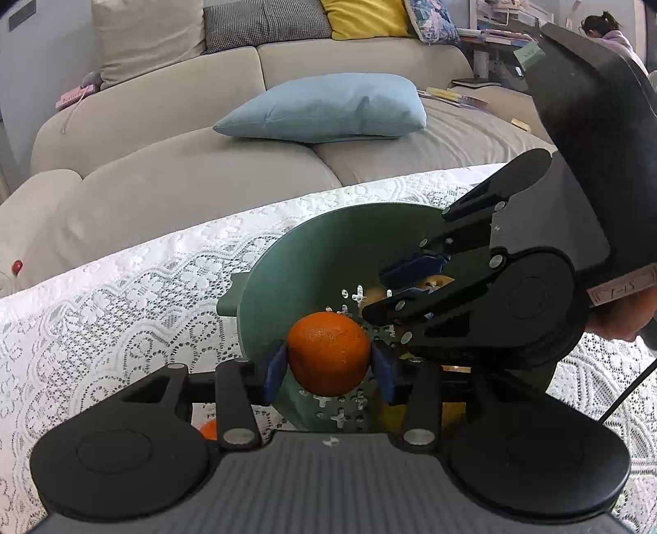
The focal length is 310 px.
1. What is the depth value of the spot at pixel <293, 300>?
23.2 centimetres.
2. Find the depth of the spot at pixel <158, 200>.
47.6 centimetres.
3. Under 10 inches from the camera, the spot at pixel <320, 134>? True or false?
False.
